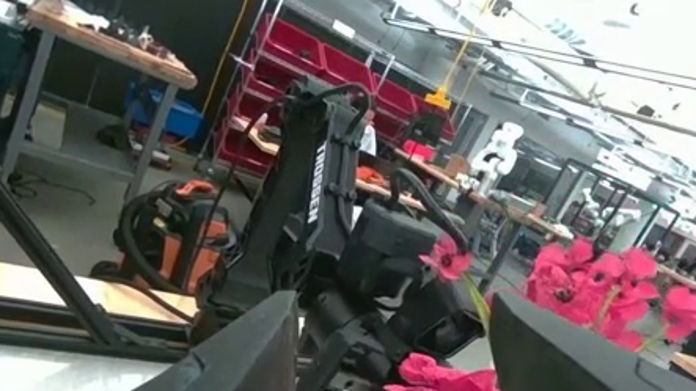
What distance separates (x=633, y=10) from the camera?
14.613 feet

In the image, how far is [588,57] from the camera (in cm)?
503.5

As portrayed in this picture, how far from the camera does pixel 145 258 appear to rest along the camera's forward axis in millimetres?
2082

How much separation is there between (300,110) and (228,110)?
3.688 metres

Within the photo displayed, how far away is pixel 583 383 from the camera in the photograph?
0.226ft

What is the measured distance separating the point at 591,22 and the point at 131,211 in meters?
4.560

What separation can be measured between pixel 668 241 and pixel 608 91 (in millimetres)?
1578

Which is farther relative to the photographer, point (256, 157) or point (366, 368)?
point (256, 157)

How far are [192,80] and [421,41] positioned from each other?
10.636ft

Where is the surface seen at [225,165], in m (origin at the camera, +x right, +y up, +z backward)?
(-0.989, 0.237, -4.097)

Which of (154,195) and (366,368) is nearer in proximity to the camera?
(366,368)

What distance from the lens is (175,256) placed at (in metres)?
2.124

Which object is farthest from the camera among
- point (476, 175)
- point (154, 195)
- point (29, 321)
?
point (476, 175)

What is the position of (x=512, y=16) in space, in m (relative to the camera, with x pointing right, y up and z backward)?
(1.673, 1.810, -5.217)

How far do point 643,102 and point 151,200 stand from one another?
4.774 m

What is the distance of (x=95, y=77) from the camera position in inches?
137.53

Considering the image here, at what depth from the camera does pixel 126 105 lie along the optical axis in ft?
11.968

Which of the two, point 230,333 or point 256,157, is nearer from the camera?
point 230,333

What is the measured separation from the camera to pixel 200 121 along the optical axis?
4.158 meters

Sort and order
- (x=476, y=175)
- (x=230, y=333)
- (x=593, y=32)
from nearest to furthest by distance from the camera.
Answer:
(x=230, y=333), (x=476, y=175), (x=593, y=32)

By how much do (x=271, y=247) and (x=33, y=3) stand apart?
7.723ft

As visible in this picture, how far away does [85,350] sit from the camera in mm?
601

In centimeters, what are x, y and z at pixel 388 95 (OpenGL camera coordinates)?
(38.8, 95.0, -487.3)
